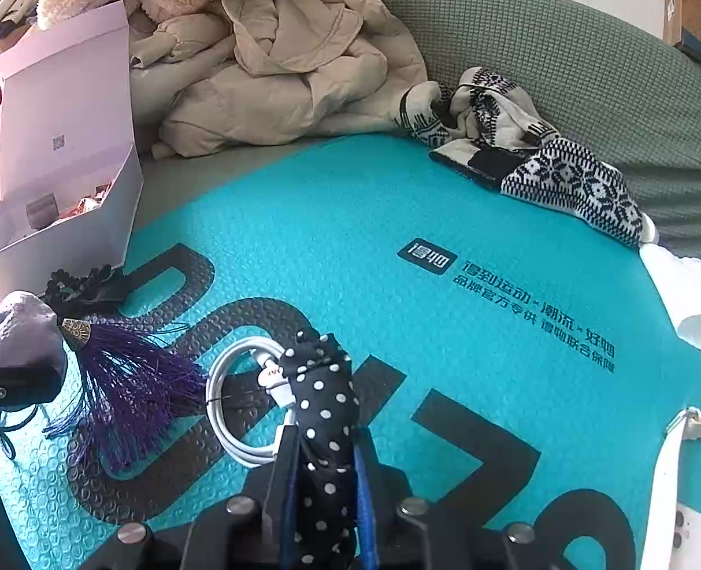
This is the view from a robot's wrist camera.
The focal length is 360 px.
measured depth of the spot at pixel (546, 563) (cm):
5
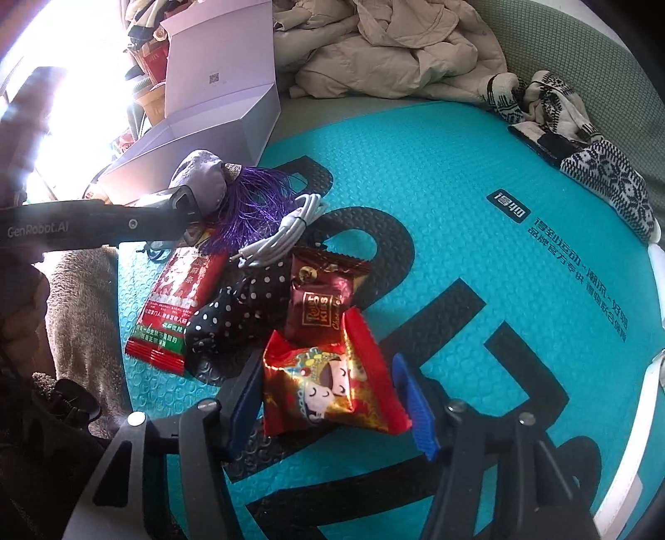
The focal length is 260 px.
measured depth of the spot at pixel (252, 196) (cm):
19
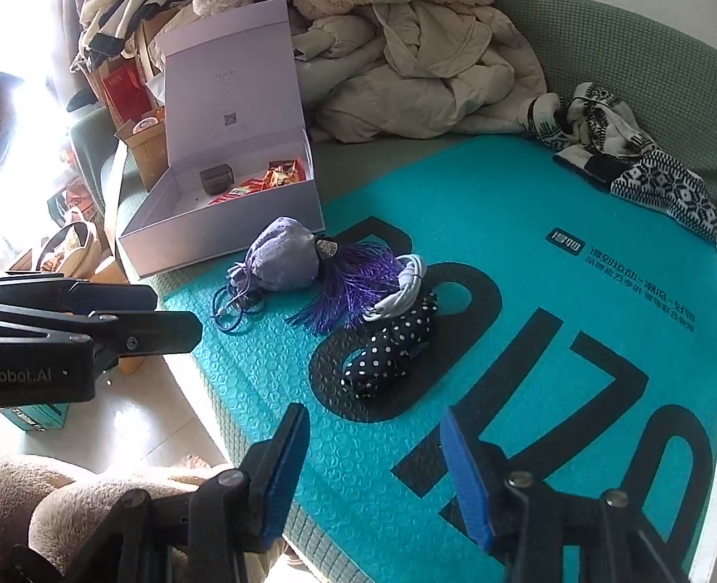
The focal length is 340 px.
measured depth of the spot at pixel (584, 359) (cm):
21
